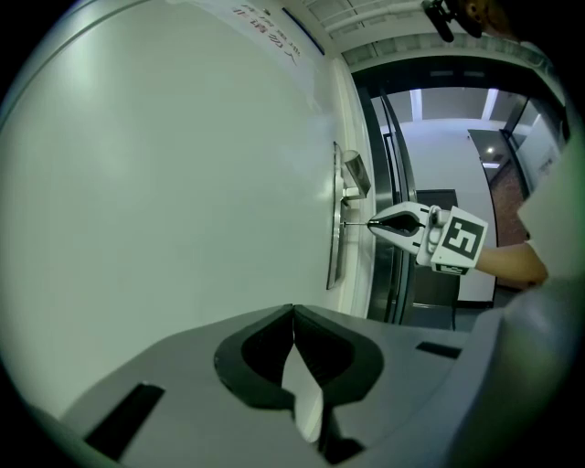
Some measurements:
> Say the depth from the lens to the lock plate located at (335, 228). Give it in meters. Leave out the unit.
0.265
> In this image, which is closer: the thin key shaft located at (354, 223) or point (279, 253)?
point (279, 253)
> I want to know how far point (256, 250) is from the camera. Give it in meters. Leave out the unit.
0.133
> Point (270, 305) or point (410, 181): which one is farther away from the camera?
point (410, 181)
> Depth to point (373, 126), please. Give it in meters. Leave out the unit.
0.585
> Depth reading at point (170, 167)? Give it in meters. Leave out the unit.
0.073
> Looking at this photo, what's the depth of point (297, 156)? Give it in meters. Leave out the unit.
0.182
